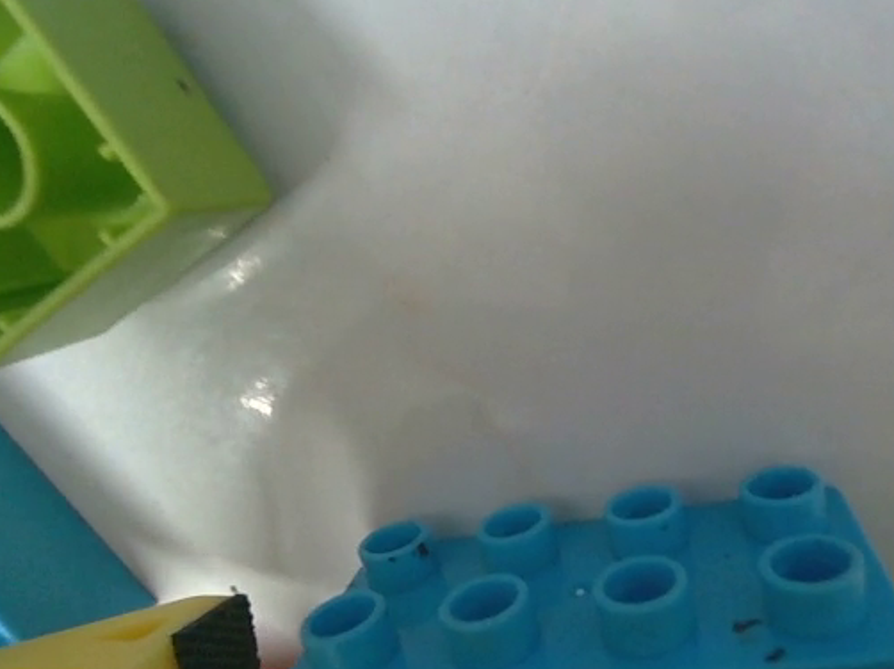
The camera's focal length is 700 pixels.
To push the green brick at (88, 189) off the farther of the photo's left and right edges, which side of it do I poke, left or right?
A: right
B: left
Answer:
B
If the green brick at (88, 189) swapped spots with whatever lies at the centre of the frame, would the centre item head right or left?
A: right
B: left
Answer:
B
